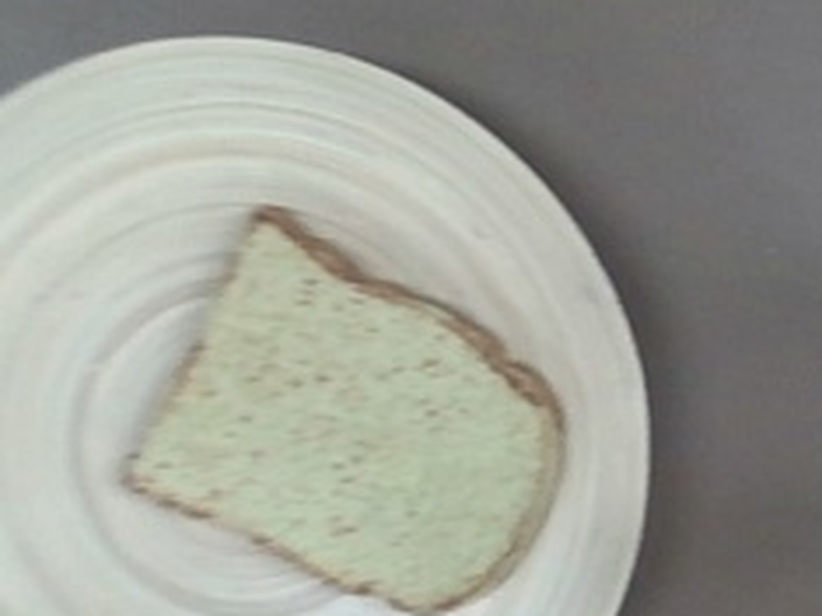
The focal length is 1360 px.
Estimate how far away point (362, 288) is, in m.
0.488
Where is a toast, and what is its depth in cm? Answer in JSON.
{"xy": [355, 414], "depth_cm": 49.8}
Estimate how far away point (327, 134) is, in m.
0.485
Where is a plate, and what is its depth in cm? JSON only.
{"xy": [22, 544], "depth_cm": 52.1}
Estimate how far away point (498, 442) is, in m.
0.494
